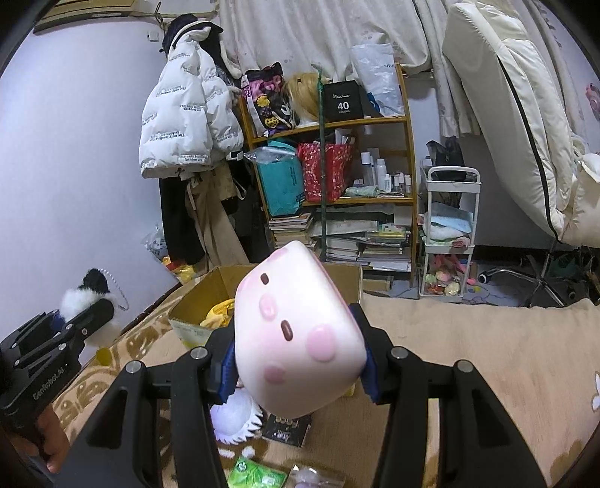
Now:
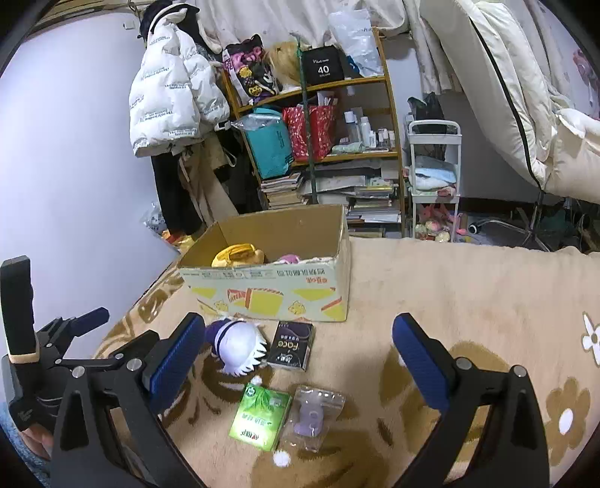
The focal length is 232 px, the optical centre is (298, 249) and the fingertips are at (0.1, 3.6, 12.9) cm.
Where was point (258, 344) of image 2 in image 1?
[253, 415]
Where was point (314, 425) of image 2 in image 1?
out of view
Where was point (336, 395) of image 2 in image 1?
[336, 474]
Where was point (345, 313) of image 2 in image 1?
[353, 388]
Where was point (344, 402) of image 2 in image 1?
[344, 483]
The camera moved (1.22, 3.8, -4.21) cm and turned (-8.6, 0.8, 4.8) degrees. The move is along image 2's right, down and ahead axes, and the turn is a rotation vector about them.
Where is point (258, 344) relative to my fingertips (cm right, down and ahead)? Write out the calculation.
In image 1: (253, 415)
Lens distortion: too large to triangulate
Estimated depth: about 28.1 cm
Right of the camera: about -5.3 cm
Down from the camera: about 12.4 cm
From the fingertips = (right, down, depth) - fingertips = (-5.3, 12.4, 28.1) - (0.1, 3.6, 12.9) = (-5.4, 8.8, 15.2) cm
Is that point where the fingertips would close? no
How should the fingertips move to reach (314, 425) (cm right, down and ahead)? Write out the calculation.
In image 1: out of view, so can't triangulate
Estimated depth: about 19.9 cm
Right of the camera: about 1.7 cm
Down from the camera: about 19.2 cm
From the fingertips = (right, down, depth) - fingertips = (1.7, 19.2, 19.9) - (0.1, 3.6, 12.9) = (1.6, 15.6, 7.0) cm
Is that point where the fingertips would close? no
